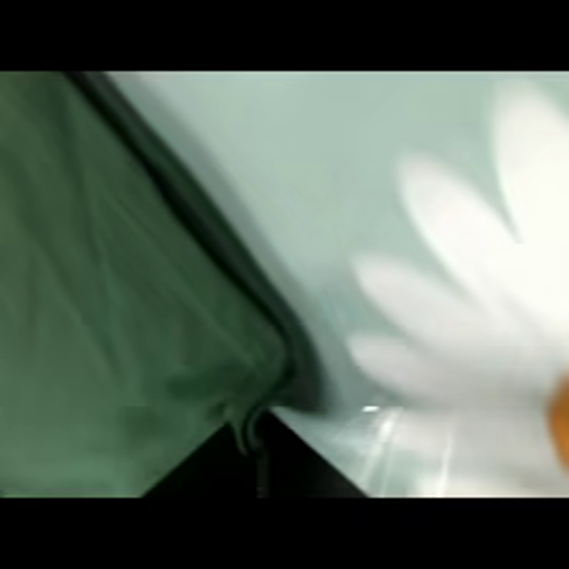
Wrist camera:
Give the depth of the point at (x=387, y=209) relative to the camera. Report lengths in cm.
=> 12.0
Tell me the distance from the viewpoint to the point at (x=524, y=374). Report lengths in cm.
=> 12.7
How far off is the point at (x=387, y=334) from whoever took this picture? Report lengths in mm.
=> 142
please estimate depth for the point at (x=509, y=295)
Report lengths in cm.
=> 11.7
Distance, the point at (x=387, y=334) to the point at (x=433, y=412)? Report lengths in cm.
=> 2.5
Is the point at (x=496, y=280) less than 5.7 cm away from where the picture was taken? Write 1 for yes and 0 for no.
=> 0
